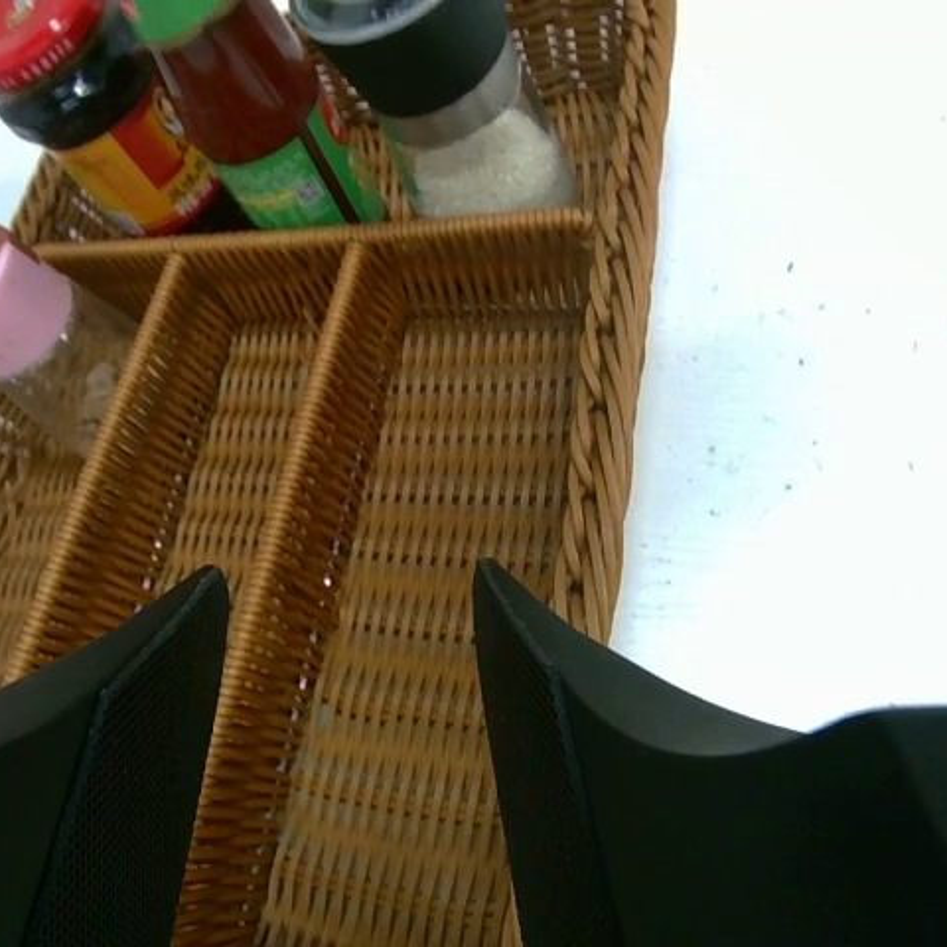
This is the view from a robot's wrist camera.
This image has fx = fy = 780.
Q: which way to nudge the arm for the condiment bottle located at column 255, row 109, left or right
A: For the condiment bottle located at column 255, row 109, it's left.
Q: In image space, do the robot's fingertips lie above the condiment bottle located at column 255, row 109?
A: No.
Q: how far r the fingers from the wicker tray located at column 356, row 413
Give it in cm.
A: Distance is 14.9 cm.
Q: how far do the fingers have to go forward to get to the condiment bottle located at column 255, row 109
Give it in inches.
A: Close to 7.3 in.
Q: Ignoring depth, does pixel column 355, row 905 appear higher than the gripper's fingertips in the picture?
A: No.
